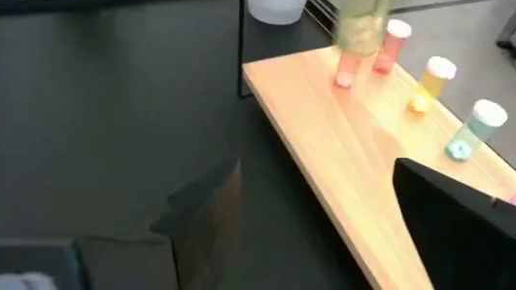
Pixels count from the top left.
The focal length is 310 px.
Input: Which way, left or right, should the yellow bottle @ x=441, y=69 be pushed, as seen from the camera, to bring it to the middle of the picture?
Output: left
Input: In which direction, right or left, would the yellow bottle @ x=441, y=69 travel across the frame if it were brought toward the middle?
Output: left
